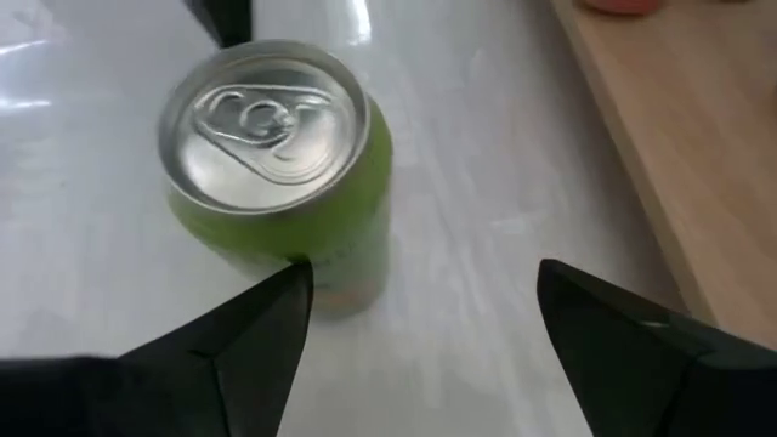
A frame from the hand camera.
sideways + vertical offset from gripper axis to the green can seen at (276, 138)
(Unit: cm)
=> Left by 3.9 cm; up by 3.9 cm
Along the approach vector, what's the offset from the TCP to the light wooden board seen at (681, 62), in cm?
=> ~13.5 cm
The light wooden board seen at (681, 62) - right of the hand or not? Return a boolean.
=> True
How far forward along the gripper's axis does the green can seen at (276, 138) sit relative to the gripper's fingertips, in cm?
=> ~0.8 cm
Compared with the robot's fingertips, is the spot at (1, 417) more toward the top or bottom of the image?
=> Bottom
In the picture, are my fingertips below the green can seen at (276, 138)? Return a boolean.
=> True
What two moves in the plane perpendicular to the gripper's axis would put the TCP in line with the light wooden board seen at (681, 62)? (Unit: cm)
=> Right by 15.2 cm; up by 6.1 cm
